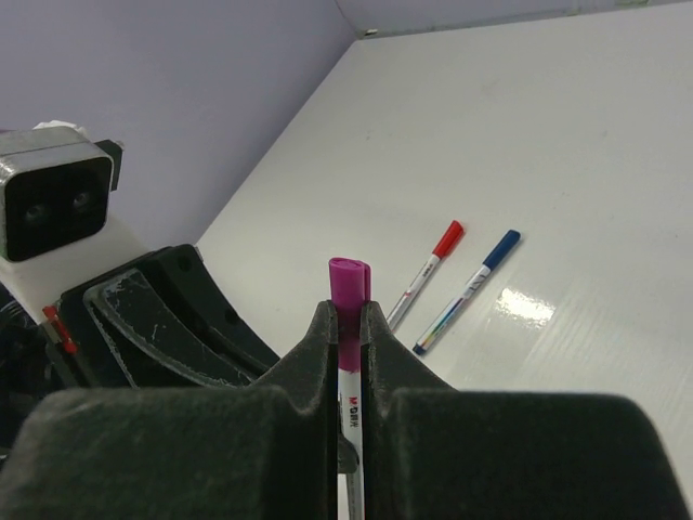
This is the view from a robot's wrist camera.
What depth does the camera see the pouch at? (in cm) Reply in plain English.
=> I don't see any pouch in this image.
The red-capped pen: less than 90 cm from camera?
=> yes
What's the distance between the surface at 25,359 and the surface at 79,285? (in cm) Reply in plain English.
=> Roughly 7.7 cm in a straight line.
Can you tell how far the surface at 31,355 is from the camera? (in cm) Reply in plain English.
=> Maybe 20.8 cm.
